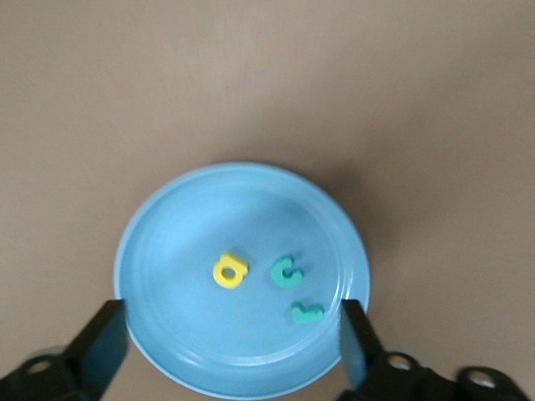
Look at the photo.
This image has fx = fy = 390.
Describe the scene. A round blue plate sits on a plain beige surface, seen from above. On it are three small letter-like pieces, one yellow and two teal. Two dark gripper fingers reach in from the bottom corners, and a soft shadow falls to the upper right of the plate.
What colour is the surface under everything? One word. Beige
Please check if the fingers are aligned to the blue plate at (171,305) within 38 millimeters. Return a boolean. False
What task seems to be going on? Picking or placing small letter-shaped pieces
